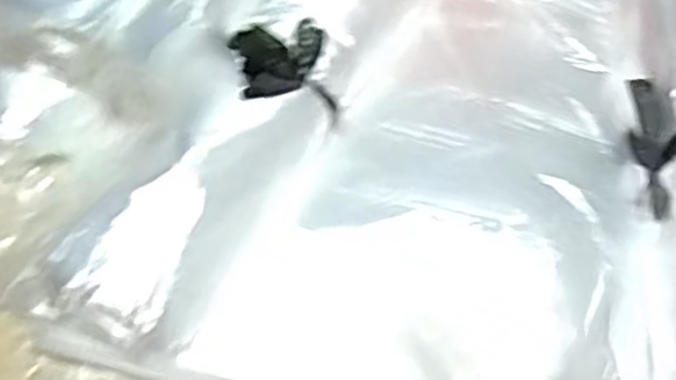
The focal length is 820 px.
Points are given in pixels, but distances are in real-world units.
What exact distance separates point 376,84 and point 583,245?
0.172m

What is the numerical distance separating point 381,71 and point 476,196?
113 millimetres

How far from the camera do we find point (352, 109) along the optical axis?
52.4 cm

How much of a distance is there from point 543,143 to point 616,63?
0.092 meters

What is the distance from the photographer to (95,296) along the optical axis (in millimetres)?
449

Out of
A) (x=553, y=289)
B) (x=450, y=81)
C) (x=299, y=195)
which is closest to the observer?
(x=553, y=289)

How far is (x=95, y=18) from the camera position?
0.512 meters

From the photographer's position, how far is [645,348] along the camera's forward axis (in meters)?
0.444

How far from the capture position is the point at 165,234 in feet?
1.493

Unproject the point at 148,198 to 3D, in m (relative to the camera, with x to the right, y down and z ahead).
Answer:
(-0.101, 0.004, 0.462)

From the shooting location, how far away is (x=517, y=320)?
42.3 cm

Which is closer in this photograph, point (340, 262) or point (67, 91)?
point (340, 262)

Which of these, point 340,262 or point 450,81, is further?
point 450,81

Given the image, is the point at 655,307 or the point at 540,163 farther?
the point at 540,163

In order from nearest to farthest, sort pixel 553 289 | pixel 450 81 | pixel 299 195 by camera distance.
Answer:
pixel 553 289
pixel 299 195
pixel 450 81

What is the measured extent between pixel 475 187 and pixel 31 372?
27.0 cm

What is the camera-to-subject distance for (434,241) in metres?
0.466

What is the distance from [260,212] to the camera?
475mm

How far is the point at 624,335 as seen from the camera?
1.505ft

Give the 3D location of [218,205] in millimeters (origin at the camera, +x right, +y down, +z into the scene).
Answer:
(-64, 8, 464)

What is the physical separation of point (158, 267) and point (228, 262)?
0.037 m

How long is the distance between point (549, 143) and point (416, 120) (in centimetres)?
8.6

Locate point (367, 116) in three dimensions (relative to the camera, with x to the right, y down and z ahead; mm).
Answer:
(19, -47, 522)
